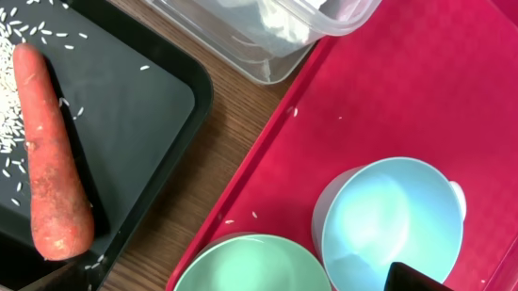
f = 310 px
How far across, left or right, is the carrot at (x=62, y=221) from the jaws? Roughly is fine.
5 in left
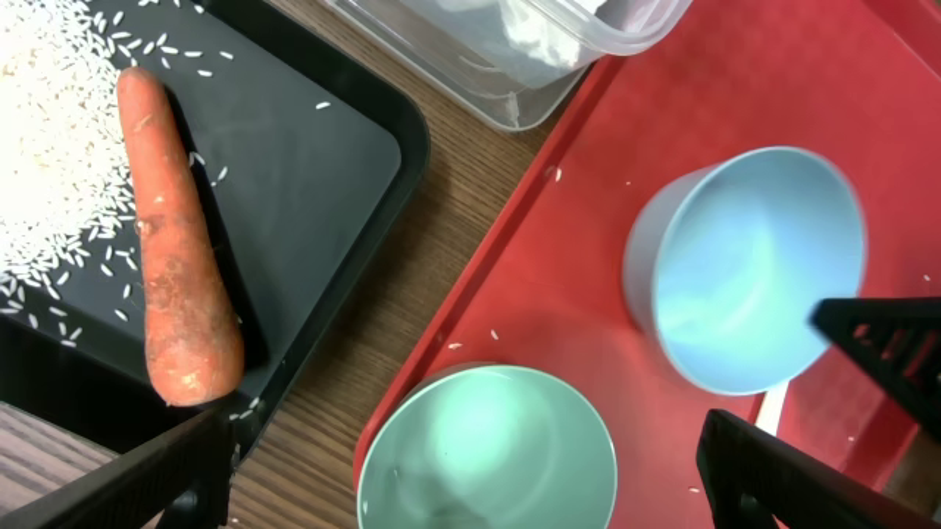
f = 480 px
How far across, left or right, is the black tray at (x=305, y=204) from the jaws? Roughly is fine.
3 in left
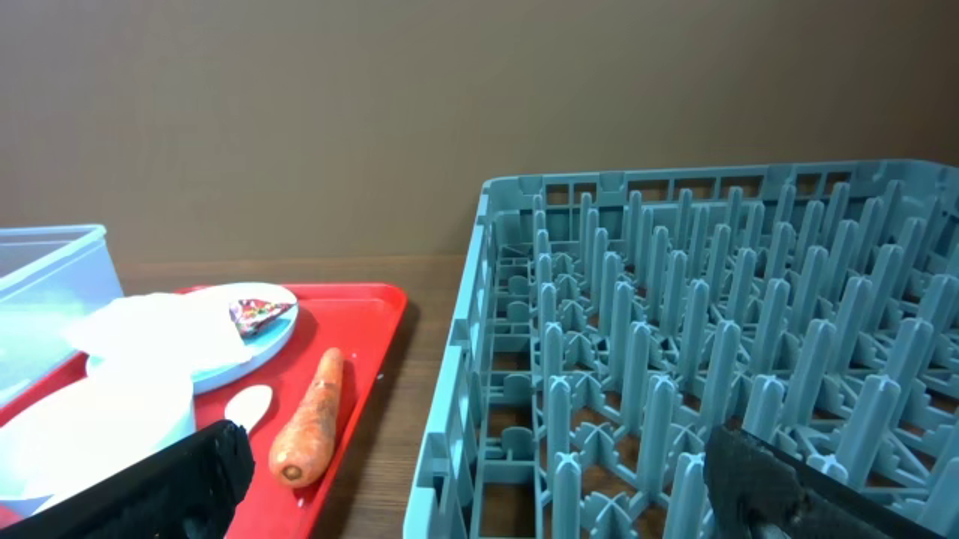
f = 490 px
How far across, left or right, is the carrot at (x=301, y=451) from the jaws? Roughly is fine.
4 in left
